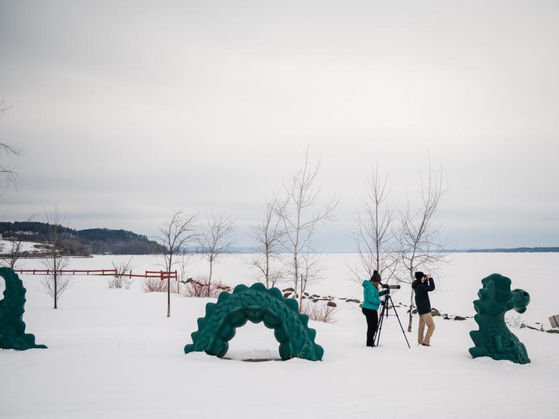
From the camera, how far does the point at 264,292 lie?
712cm

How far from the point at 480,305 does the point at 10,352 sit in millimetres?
9189

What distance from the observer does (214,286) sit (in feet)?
73.4

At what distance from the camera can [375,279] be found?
8768 millimetres

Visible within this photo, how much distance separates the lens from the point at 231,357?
23.0 ft

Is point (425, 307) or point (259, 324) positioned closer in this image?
point (425, 307)

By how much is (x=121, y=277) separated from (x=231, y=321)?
22902mm

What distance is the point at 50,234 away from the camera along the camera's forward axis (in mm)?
17111

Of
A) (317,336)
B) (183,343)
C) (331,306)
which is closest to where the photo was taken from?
(183,343)

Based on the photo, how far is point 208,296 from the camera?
19876 mm

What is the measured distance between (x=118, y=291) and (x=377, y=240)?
14.4 metres

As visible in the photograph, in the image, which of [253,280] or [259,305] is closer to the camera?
[259,305]

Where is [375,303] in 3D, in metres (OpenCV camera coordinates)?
(2.24, 2.19, 8.50)

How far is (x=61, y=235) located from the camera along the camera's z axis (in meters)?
17.3

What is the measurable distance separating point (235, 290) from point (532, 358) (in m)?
6.74

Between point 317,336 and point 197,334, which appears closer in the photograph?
point 197,334

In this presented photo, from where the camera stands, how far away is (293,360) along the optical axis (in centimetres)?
664

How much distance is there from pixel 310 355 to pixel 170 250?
904cm

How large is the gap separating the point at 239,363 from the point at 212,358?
587 millimetres

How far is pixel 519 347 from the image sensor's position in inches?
292

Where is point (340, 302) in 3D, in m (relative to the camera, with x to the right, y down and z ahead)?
(3.52, 5.36, 20.94)

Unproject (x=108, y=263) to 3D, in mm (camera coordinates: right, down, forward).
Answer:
(-28387, 8952, 61216)

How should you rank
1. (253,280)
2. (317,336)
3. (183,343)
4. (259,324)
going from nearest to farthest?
1. (183,343)
2. (317,336)
3. (259,324)
4. (253,280)
